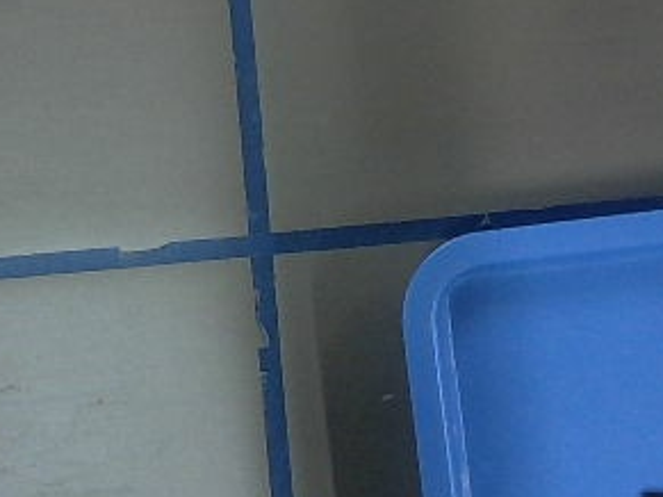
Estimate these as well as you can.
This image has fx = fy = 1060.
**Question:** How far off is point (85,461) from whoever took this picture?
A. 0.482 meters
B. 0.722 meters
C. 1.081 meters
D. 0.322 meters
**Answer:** A. 0.482 meters

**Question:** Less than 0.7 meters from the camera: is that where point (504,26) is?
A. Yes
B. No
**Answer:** A. Yes

